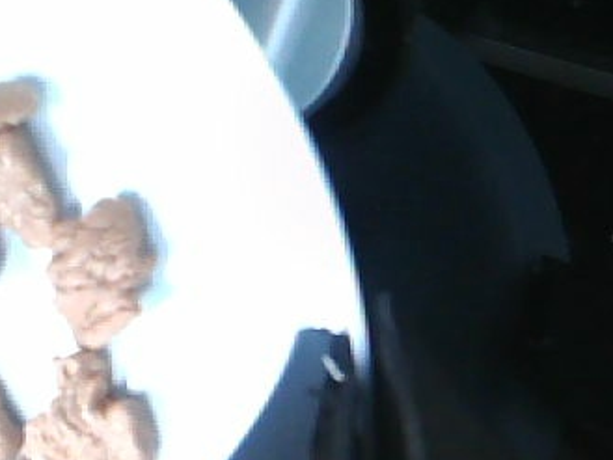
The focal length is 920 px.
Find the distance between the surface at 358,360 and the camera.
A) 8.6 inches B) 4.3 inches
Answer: B) 4.3 inches
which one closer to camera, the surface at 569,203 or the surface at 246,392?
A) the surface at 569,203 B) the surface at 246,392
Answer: B) the surface at 246,392
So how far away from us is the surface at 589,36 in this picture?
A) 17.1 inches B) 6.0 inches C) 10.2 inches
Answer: B) 6.0 inches
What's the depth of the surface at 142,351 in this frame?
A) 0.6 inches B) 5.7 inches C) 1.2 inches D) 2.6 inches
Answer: B) 5.7 inches
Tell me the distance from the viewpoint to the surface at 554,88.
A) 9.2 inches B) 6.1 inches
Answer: B) 6.1 inches
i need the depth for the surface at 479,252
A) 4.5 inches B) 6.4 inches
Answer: B) 6.4 inches
